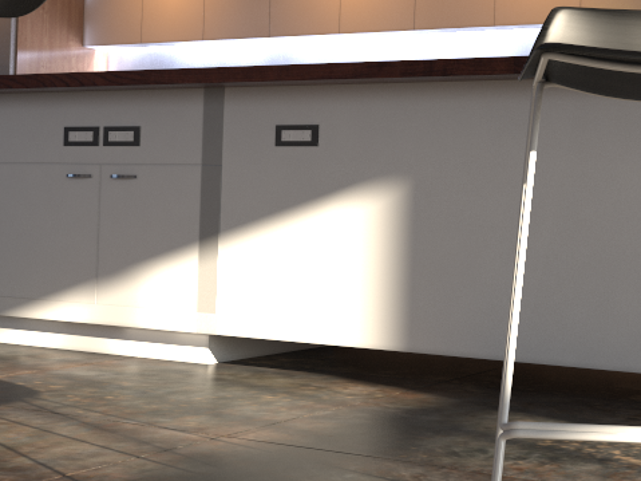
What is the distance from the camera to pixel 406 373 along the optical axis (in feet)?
12.7

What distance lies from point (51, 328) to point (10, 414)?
1413 millimetres

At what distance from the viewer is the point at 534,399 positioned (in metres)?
3.35

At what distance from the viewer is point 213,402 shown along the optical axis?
127 inches

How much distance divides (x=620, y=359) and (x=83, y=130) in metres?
2.06

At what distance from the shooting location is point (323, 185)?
3.69m

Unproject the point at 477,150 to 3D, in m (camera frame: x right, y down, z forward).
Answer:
(0.45, -0.26, 3.41)

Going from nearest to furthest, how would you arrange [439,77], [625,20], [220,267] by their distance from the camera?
[625,20], [439,77], [220,267]

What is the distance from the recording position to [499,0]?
623cm

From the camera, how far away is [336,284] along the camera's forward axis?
3665 mm

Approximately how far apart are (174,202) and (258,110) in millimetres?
446

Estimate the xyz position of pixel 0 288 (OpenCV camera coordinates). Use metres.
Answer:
(-1.15, 0.17, 4.43)

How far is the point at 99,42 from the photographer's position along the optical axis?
7.74m

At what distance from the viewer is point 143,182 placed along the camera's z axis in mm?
4070

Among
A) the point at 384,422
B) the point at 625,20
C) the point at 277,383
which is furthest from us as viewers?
the point at 277,383

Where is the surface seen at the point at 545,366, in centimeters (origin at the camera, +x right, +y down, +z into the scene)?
(79, 44, 411)

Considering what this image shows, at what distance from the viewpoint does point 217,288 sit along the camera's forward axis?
3909mm

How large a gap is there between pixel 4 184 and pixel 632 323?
2.39 metres

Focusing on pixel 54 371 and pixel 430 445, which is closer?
pixel 430 445

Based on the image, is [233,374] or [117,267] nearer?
[233,374]

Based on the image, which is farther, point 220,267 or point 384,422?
point 220,267

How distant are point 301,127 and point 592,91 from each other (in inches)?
86.5

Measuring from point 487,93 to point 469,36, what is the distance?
3304 mm
